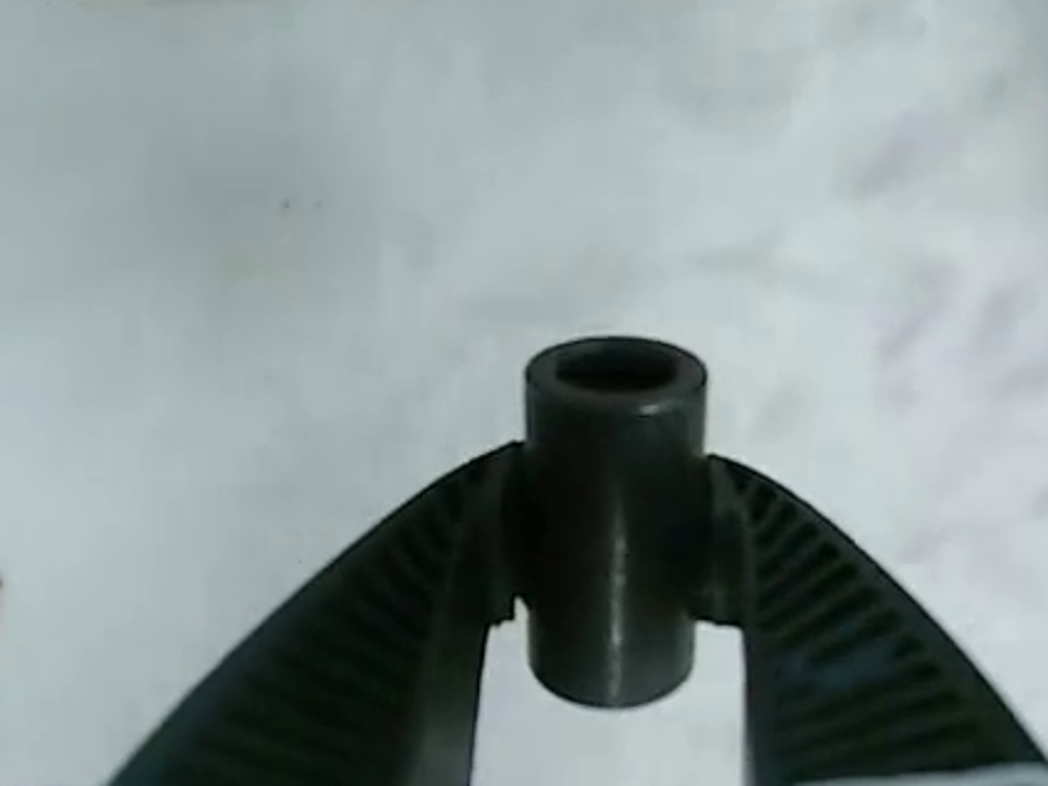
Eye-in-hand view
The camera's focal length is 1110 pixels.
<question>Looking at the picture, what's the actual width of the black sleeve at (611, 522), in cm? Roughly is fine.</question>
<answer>2cm</answer>
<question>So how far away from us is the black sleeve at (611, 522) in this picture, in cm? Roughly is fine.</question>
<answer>12cm</answer>
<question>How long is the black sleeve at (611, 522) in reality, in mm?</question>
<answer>42mm</answer>
